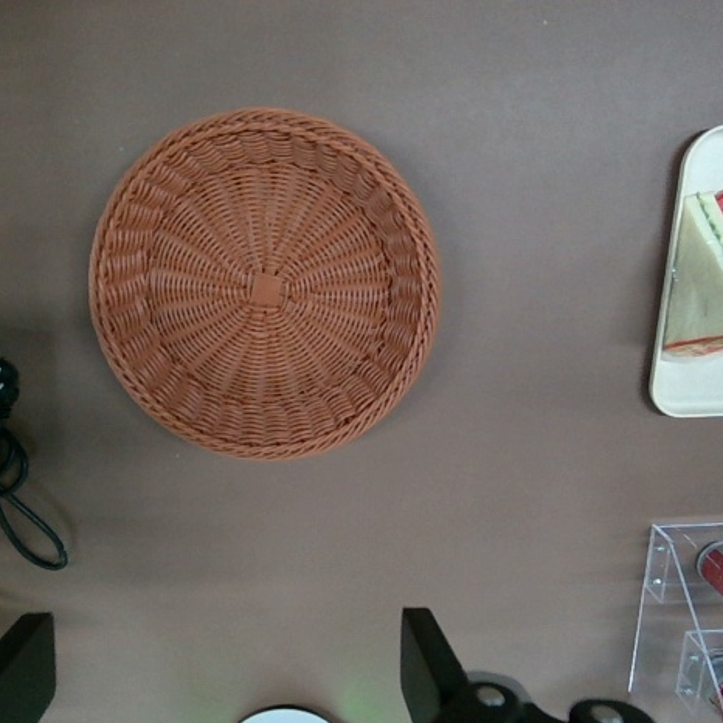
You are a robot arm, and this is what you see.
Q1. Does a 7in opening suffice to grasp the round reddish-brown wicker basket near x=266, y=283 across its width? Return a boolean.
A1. false

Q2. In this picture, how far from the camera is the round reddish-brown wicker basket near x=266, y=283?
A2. The depth at the round reddish-brown wicker basket near x=266, y=283 is 21.3in.

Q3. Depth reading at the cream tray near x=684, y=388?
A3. The distance from the camera to the cream tray near x=684, y=388 is 22.9in.

